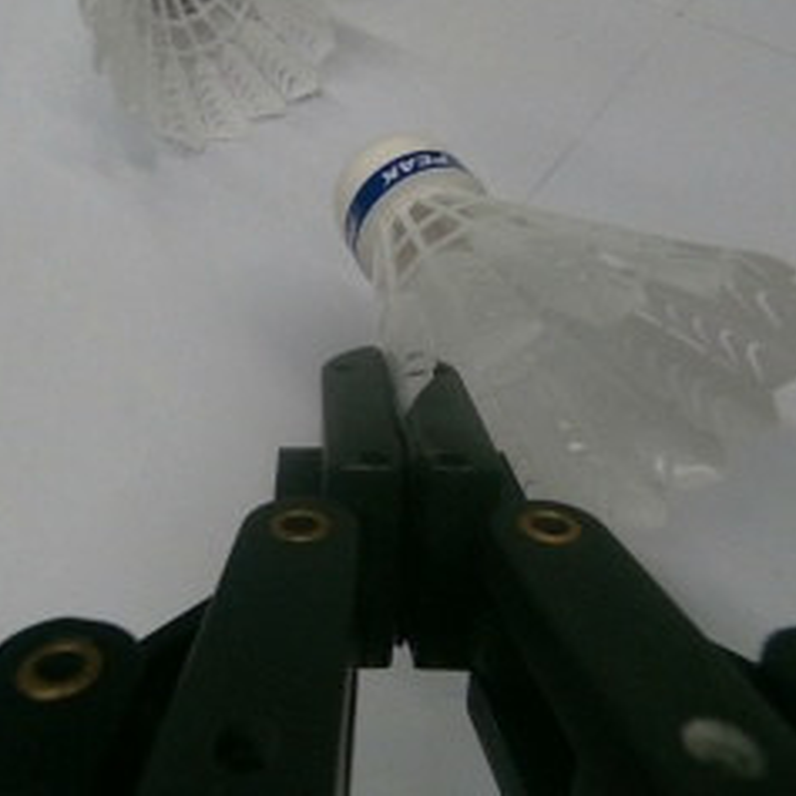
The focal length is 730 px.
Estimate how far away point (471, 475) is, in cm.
7.7
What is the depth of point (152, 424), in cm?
16.8
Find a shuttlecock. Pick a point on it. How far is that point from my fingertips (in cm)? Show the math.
Where the fingertips would meet: pixel (382, 435), depth ≈ 11.2 cm
Shuttlecock: pixel (209, 55), depth ≈ 21.6 cm
Forward = object depth - fingertip depth = 21.6 - 11.2 = 10.4 cm
Right of the fingertips ≈ -4.3 cm
Down from the fingertips ≈ -10.7 cm
Distance = √(forward² + right² + down²) = √(10.4² + (-4.3)² + (-10.7)²) = 15.5 cm
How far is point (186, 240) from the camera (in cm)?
19.0
